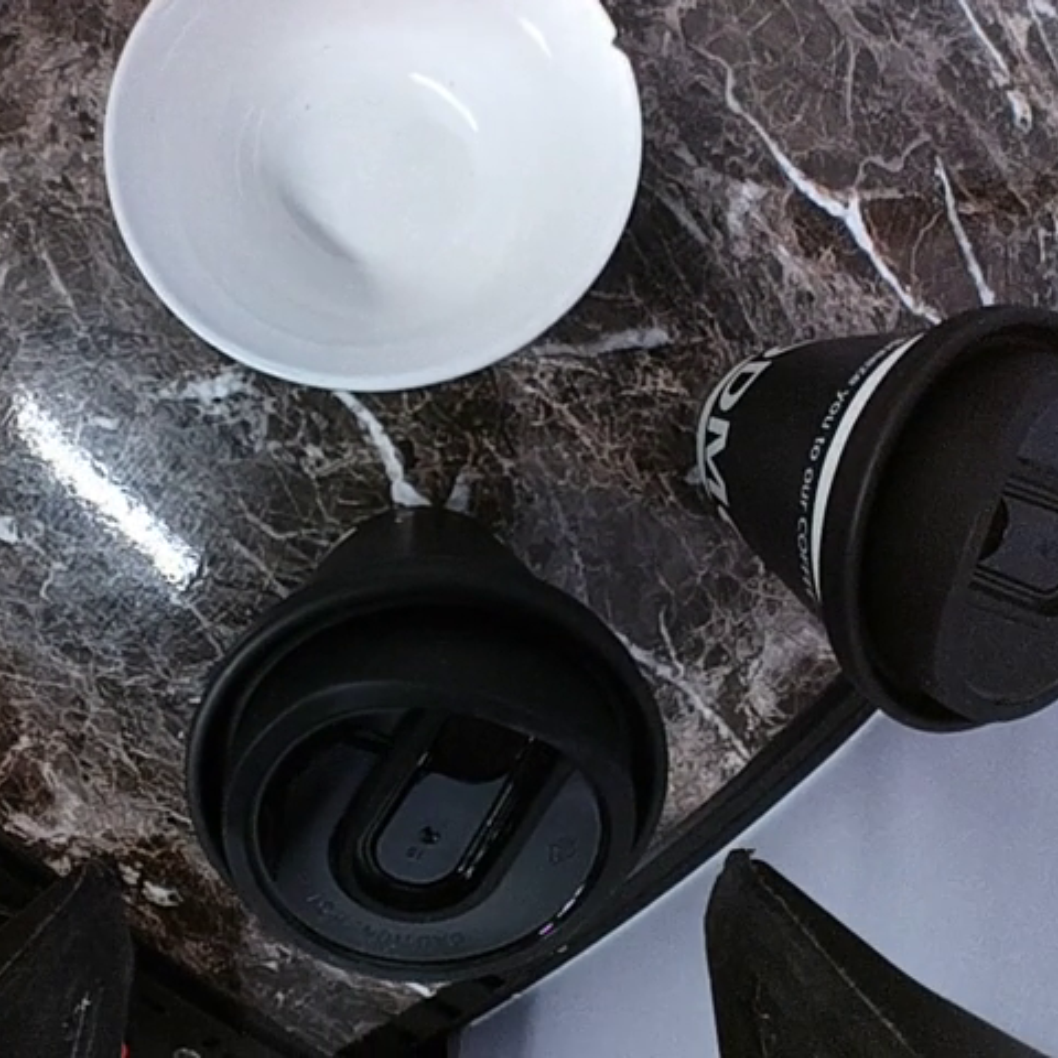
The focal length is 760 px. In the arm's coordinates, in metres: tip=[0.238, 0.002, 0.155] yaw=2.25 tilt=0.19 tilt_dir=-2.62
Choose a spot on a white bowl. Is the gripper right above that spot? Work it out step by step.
White bowl: pixel (373, 177)
Where the gripper would land: (417, 815)
Offset right in the picture: about -0.008 m
Offset up in the picture: about 0.119 m
Picture right, in the arm's axes = (cos(yaw), sin(yaw)) = (cos(2.25), sin(2.25)) = (-0.628, 0.778)
Picture up, in the arm's axes = (-sin(yaw), cos(yaw)) = (-0.778, -0.628)
Move = offset right * picture right + offset up * picture up = -0.008 * (-0.628, 0.778) + 0.119 * (-0.778, -0.628) = (-0.088, -0.081) m
New position = tip + move = (0.238, 0.002) + (-0.088, -0.081) = (0.150, -0.079) m
Distance to move = sqrt((-0.088)^2 + (-0.081)^2) = 0.120 m
Lined up (within 0.02 m)? 0.120 >= 0.02, so no
